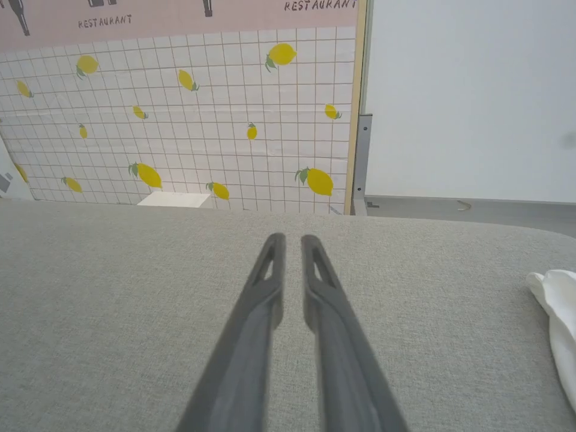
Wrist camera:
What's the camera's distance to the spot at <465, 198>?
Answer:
The depth is 1054 millimetres.
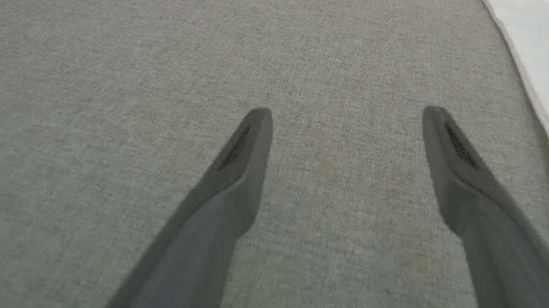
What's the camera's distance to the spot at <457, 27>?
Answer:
The depth is 203 millimetres.
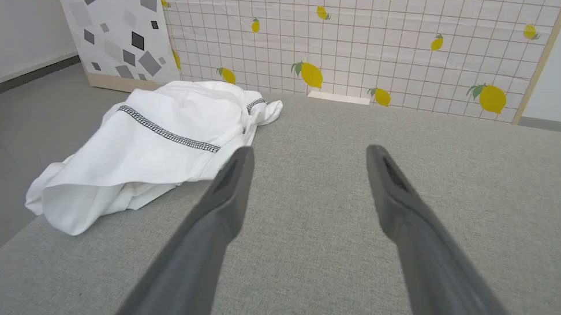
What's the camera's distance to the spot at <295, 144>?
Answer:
The depth is 374 millimetres.
